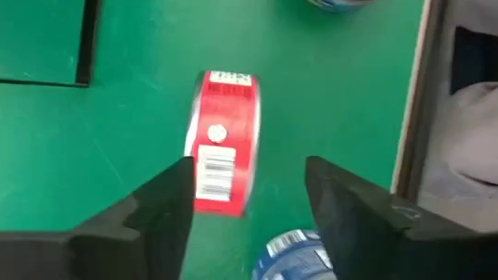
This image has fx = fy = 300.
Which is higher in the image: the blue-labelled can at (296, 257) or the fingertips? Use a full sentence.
In the image, the fingertips appear higher than the blue-labelled can at (296, 257).
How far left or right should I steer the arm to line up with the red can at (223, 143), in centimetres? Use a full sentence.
For the fingers to line up with the red can at (223, 143), the hand should shift 1.0 centimetres to the left.
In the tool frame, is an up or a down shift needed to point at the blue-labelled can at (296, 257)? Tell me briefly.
Move the gripper down.
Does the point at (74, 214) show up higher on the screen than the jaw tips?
No.
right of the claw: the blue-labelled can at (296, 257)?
Yes.
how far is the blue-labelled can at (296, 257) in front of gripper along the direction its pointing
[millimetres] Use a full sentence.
Along the gripper's pointing direction, the blue-labelled can at (296, 257) lies ahead of the fingertips by 55 millimetres.
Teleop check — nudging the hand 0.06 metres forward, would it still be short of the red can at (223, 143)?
No.
